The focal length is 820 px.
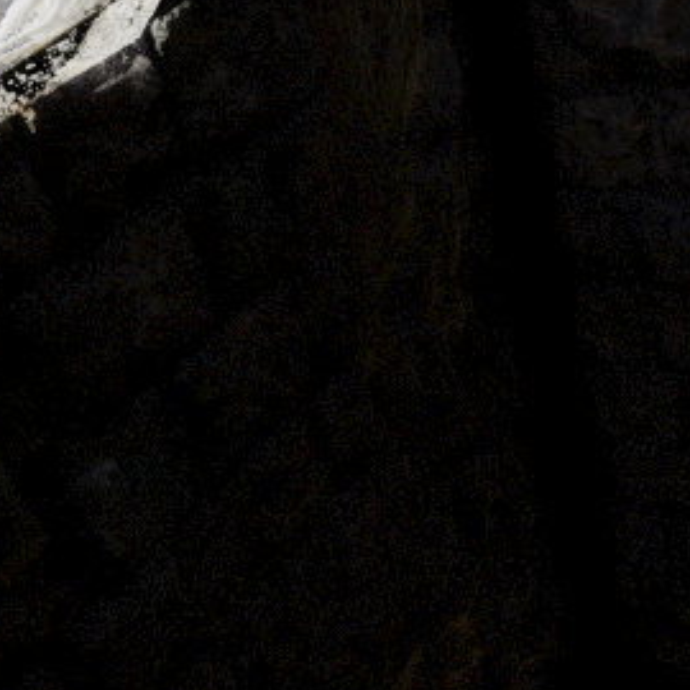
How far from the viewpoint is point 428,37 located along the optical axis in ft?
10.5

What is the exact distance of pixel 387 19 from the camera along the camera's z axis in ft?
9.69

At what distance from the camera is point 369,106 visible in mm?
2949

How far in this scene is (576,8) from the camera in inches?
132
